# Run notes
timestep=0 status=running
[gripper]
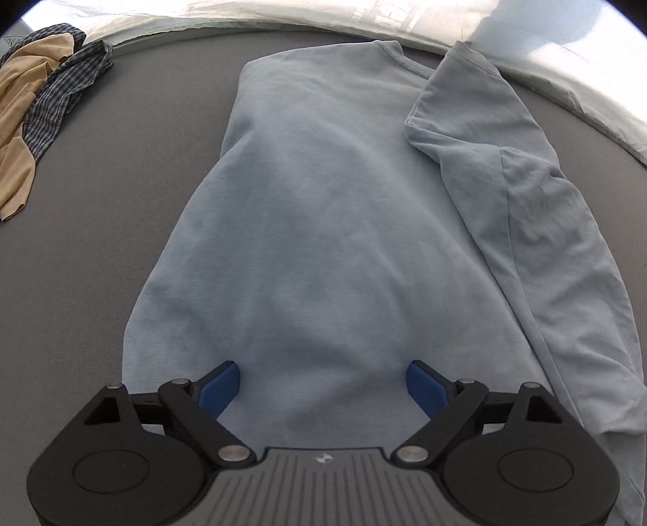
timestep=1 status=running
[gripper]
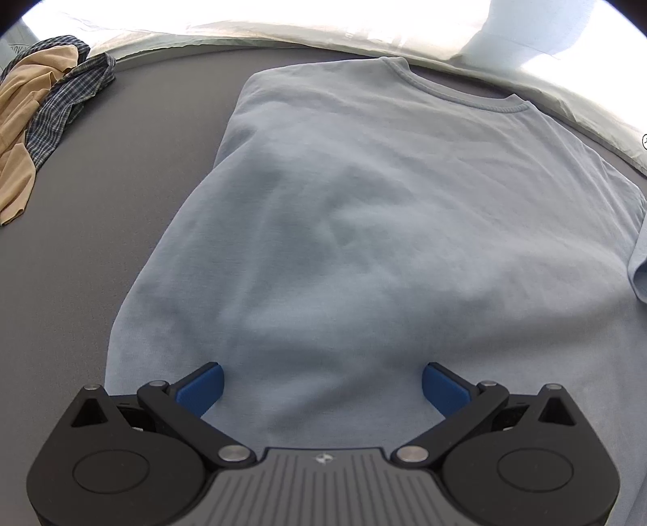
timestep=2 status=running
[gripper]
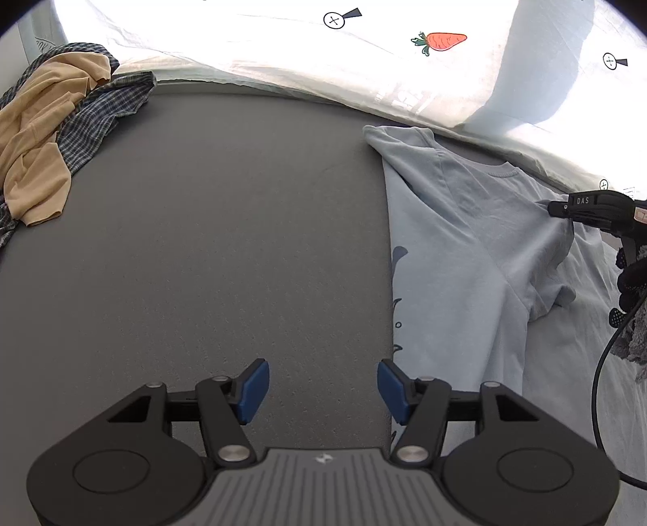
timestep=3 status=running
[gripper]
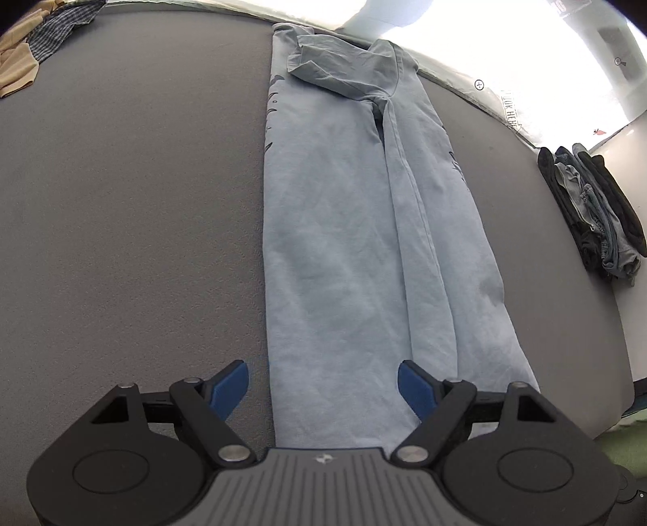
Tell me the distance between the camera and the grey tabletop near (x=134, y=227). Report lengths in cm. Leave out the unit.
17.1
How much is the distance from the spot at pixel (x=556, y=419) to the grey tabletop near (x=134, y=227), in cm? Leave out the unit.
23.6
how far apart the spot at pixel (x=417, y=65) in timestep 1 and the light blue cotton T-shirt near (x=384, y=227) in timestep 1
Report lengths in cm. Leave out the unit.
27.2
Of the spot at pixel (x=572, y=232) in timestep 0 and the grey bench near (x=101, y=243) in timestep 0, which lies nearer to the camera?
spot at pixel (x=572, y=232) in timestep 0
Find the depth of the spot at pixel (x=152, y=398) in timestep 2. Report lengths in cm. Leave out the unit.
8.2
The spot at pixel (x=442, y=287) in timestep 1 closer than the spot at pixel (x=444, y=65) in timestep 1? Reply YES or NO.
YES.
